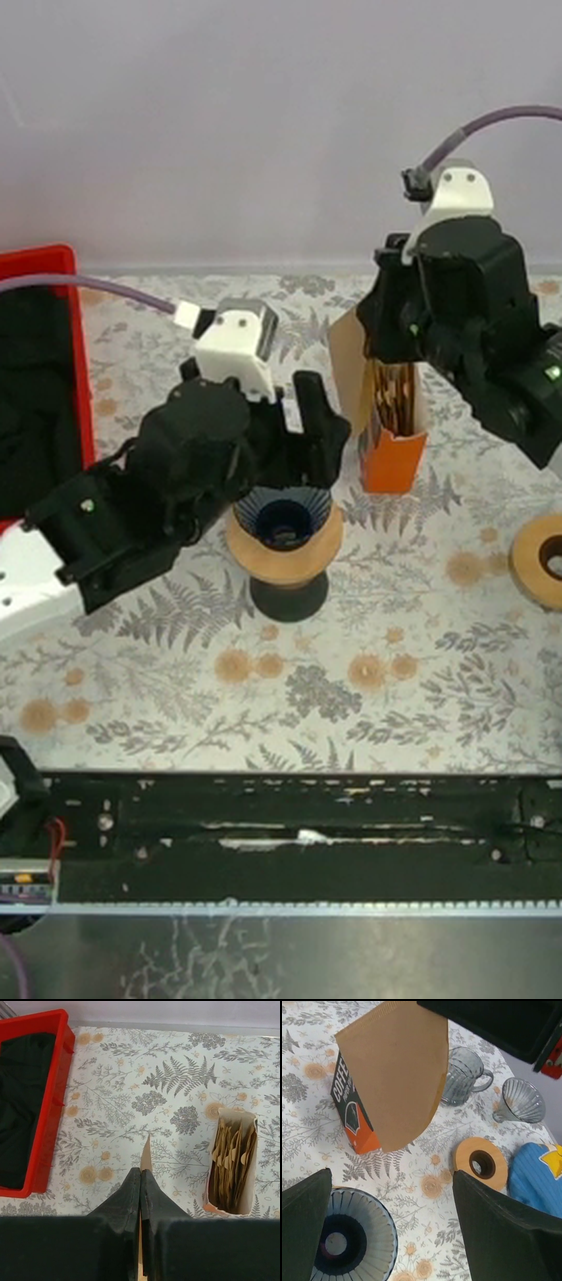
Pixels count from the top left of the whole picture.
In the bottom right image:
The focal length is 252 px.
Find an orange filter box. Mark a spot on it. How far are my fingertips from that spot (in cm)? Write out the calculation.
Where the fingertips would meet: pixel (392, 1175), depth ≈ 14.9 cm
Orange filter box: pixel (352, 1115), depth ≈ 40.9 cm
Ahead = object depth - fingertip depth = 40.9 - 14.9 = 26.0 cm
Right of the fingertips ≈ -6.9 cm
Down from the fingertips ≈ -6.4 cm
Total distance = √(ahead² + right² + down²) = √(26.0² + (-6.9)² + (-6.4)²) = 27.7 cm
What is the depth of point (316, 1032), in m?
0.519
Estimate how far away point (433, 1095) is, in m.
0.182
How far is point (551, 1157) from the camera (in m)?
0.546
